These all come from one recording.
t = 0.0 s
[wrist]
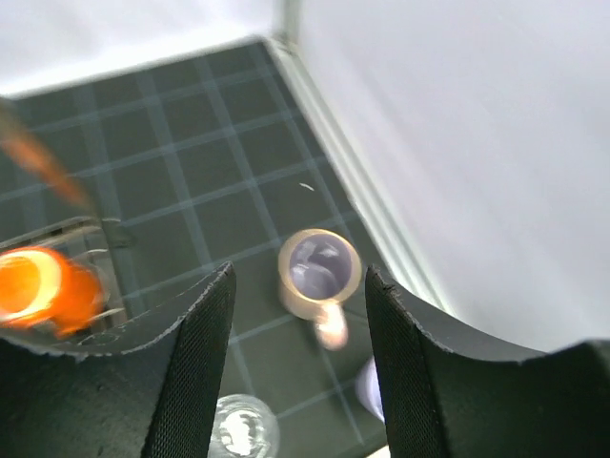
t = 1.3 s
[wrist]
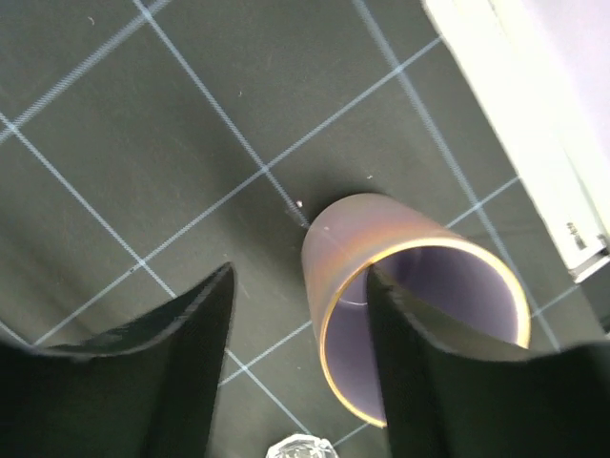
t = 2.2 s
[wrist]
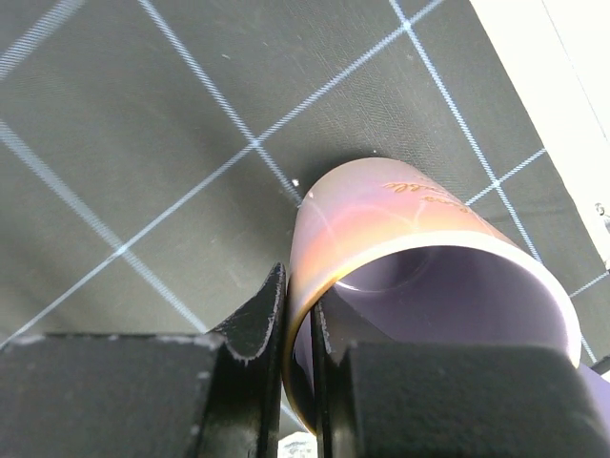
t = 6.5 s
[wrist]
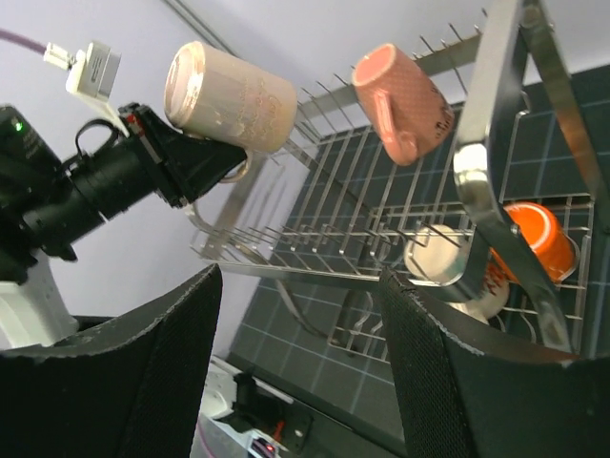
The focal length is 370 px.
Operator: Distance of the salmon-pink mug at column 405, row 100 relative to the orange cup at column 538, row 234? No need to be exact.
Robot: 26 cm
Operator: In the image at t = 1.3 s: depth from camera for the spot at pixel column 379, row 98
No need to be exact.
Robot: 24 cm
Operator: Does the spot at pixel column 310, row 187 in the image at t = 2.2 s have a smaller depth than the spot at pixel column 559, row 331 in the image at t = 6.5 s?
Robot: yes
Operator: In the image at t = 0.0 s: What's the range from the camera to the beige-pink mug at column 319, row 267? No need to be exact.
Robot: 52 cm
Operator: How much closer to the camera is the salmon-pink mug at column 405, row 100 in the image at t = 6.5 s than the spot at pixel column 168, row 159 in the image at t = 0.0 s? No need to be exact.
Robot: 29 cm
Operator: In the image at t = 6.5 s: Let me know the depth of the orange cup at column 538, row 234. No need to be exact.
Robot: 45 cm
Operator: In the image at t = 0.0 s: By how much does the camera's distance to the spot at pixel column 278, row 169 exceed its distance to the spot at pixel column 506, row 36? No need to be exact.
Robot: 28 cm
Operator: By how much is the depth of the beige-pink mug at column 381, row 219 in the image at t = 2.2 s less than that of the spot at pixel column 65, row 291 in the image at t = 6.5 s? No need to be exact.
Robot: 66 cm
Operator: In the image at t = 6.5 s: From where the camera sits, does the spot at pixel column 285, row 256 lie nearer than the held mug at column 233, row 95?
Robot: no
